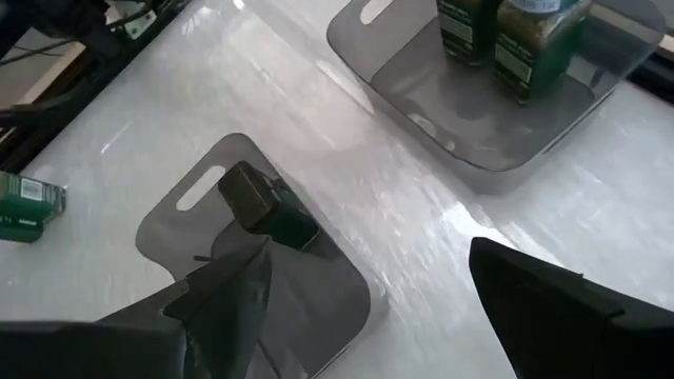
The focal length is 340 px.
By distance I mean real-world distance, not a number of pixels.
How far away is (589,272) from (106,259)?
0.51 meters

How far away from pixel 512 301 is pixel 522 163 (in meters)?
0.22

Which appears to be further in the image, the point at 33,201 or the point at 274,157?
the point at 33,201

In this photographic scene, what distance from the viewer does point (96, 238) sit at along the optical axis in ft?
1.45

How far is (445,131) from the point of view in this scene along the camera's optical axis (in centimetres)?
30.7

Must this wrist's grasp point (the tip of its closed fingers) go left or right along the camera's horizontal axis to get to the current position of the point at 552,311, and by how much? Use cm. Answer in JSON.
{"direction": "right", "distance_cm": 3.3}

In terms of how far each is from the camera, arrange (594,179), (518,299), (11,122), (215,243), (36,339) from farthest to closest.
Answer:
1. (11,122)
2. (215,243)
3. (594,179)
4. (518,299)
5. (36,339)

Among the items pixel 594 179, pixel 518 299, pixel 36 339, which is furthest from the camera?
pixel 594 179

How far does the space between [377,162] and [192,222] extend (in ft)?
0.62

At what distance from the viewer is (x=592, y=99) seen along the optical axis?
0.872ft

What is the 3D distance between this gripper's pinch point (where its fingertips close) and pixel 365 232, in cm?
19.9

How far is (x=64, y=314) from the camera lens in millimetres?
420

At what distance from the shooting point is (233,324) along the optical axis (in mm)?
76

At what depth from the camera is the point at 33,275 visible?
1.530 ft

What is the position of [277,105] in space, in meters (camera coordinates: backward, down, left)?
(-0.394, -0.100, 0.076)

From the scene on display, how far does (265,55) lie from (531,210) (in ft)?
1.14

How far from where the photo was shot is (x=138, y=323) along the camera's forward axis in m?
0.06

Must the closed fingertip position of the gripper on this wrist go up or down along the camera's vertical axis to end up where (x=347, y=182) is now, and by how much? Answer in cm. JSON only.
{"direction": "up", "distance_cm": 2.7}

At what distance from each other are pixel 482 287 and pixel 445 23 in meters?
0.26

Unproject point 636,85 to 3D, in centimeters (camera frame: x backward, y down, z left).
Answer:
(-26.1, -8.2, -22.8)

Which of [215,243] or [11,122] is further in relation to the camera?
[11,122]

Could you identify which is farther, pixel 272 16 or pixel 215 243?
pixel 272 16

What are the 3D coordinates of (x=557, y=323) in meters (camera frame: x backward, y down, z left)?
(-0.069, 0.027, -0.044)

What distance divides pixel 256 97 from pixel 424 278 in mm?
286

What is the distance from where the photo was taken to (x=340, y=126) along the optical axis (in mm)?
352

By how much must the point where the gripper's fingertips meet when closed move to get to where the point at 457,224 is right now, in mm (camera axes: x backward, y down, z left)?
(-170, 9, -84)

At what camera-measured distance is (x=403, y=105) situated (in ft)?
1.08
